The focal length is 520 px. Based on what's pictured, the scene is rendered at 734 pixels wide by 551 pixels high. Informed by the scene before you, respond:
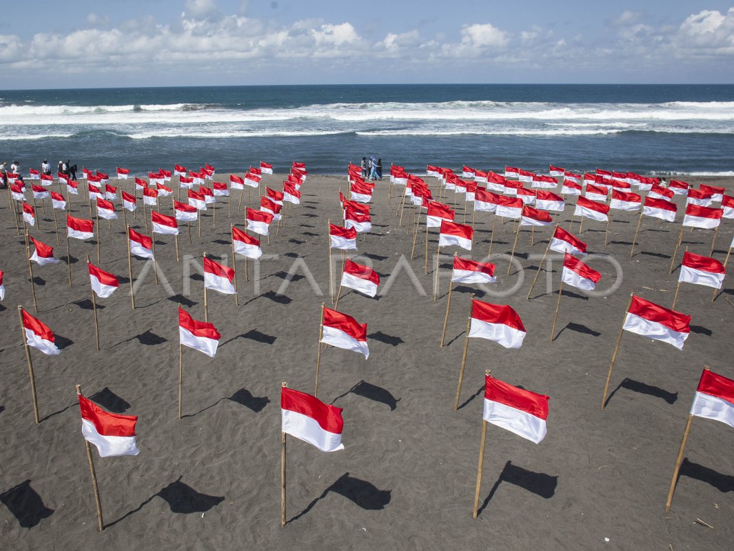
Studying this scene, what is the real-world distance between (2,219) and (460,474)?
2262cm

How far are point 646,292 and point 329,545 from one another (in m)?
12.5

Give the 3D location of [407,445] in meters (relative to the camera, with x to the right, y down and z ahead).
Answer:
(0.71, 2.97, 9.04)

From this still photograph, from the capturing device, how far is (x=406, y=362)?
11597 millimetres

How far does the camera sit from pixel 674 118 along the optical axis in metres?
74.9

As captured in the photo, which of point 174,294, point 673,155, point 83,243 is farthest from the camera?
point 673,155

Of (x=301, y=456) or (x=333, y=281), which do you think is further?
(x=333, y=281)

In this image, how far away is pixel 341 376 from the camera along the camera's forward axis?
11049 millimetres

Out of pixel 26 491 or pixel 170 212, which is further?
pixel 170 212

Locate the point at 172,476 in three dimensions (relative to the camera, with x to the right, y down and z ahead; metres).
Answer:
(-3.10, 3.21, 8.34)

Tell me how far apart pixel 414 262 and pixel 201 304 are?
7158 mm

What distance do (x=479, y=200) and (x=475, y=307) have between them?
9.48 metres

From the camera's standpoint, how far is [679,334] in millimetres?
9365

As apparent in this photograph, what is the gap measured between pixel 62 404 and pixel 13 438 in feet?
3.37

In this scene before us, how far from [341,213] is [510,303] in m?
11.4

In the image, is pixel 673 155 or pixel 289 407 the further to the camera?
pixel 673 155

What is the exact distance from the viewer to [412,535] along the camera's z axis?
733 centimetres

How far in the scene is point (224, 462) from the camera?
866 cm

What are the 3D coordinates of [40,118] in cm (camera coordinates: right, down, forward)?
(-4246, -2044, 6811)

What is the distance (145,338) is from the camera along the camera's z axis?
1253cm

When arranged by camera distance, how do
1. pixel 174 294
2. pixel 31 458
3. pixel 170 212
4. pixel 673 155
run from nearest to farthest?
pixel 31 458, pixel 174 294, pixel 170 212, pixel 673 155

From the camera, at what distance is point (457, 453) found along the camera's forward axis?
8829mm

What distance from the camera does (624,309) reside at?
1410cm
